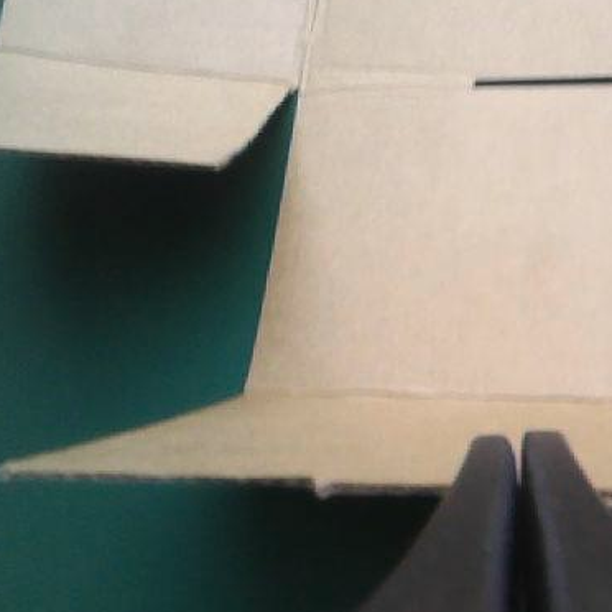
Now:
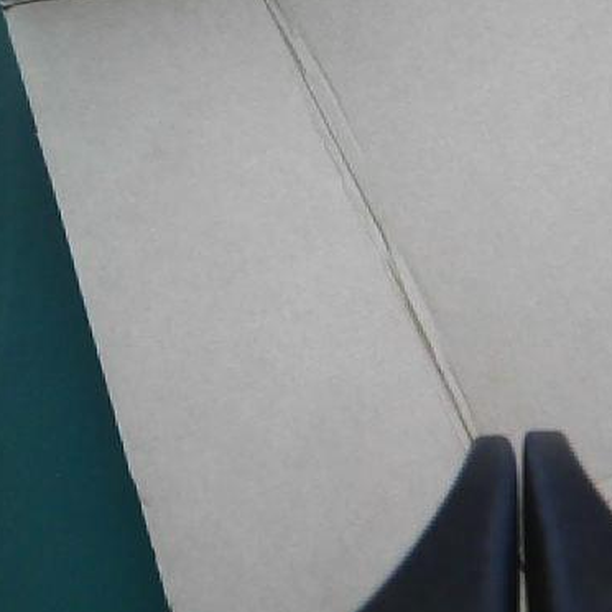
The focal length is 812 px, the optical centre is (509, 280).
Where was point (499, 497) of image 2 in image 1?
on the gripper
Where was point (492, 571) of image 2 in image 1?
on the gripper
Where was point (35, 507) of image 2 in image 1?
out of view
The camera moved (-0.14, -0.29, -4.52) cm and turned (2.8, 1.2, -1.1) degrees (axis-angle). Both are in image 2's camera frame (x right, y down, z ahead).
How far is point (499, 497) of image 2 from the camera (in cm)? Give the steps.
Same point in image 1: it moves with the camera, so can't triangulate
Depth by eye ≈ 9.6 cm
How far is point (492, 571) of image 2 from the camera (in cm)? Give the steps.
Same point in image 1: it moves with the camera, so can't triangulate
Depth by eye ≈ 8.1 cm
